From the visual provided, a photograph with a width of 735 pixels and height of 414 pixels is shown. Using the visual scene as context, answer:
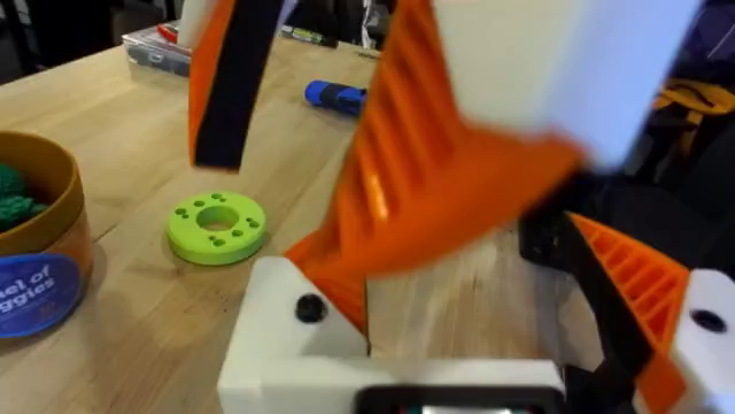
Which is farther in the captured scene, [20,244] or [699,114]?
[699,114]

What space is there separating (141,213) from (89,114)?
0.223 metres

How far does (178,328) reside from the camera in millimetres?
311

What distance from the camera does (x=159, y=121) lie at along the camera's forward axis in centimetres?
54.6

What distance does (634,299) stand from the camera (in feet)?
0.319

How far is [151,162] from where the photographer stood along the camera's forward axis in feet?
1.546

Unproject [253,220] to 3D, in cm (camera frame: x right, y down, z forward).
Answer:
(-10.4, 0.9, 39.0)

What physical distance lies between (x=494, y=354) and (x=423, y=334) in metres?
0.059

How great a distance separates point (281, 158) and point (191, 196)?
12.6cm

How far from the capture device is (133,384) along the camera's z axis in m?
0.273

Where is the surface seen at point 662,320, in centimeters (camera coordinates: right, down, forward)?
(6.3, 2.3, 8.9)

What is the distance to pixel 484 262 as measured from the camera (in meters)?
0.426

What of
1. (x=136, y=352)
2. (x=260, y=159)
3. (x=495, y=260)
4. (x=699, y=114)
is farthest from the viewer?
(x=699, y=114)

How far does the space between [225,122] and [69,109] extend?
481mm

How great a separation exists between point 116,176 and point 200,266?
0.549 feet

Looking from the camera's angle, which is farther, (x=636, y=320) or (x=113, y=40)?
(x=113, y=40)

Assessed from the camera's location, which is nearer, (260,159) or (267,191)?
(267,191)

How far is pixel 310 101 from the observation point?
65.0 centimetres

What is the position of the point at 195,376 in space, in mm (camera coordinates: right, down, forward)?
(-114, 112, 285)

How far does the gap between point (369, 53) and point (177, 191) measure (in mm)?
613

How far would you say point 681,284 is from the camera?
0.095 metres

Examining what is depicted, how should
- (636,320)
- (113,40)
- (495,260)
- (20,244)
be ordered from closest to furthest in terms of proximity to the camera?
(636,320)
(20,244)
(495,260)
(113,40)

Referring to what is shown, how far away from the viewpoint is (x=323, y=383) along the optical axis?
6.5 centimetres
